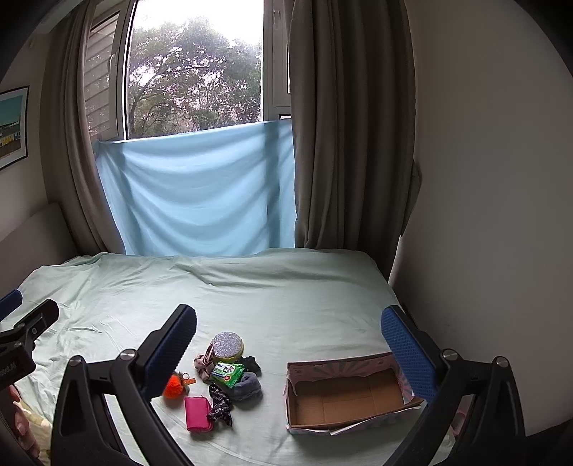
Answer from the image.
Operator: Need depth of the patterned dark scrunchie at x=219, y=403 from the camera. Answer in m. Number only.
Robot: 0.414
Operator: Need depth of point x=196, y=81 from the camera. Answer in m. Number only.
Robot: 0.782
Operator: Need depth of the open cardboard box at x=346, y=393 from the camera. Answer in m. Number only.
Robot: 0.448
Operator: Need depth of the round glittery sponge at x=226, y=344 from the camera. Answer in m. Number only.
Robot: 0.601
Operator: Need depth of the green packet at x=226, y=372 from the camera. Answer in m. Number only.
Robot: 0.478
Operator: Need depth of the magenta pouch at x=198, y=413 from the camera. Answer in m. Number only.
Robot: 0.378
